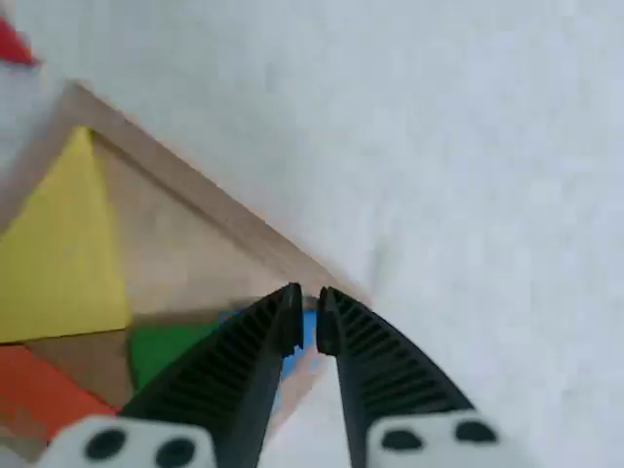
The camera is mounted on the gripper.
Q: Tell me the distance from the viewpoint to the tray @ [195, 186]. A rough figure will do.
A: Close to 6in.
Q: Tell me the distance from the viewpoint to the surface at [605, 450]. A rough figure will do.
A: Close to 7in.
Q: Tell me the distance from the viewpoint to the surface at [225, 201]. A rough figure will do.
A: Close to 6in.
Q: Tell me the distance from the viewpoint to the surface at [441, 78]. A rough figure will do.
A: Close to 6in.
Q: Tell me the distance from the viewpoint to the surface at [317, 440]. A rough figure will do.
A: Close to 7in.
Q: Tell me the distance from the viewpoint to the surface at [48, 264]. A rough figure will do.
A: Close to 6in.
